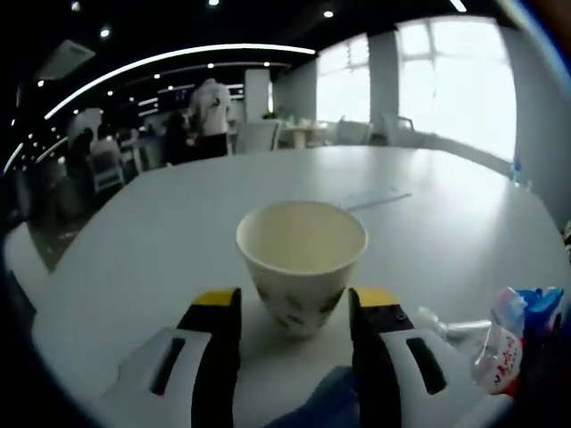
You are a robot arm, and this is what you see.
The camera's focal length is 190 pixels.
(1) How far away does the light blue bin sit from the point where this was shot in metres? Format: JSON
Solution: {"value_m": null}
(2) Is the distance from the camera to the surface at (x=260, y=175) greater than the distance to the surface at (x=281, y=89)? Format: JSON
Solution: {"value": false}
(3) Where in the image do you see a paper cup, and how far from the camera (in metres)? Format: JSON
Solution: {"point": [302, 264], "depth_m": 0.132}
